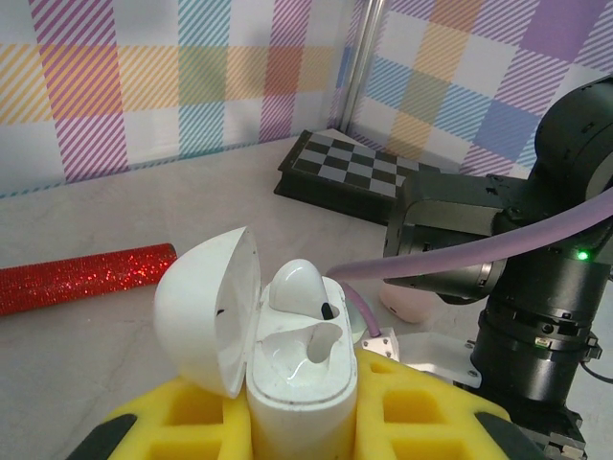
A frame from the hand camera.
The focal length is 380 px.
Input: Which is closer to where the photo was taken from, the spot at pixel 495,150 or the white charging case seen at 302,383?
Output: white charging case seen at 302,383
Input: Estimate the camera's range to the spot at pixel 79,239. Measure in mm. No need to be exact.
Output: 421
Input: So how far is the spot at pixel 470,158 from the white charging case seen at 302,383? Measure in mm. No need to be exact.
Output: 775
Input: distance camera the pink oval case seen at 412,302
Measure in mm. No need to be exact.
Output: 415
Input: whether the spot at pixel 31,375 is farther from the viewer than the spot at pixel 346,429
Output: Yes.
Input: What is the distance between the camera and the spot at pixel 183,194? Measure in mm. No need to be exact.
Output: 534
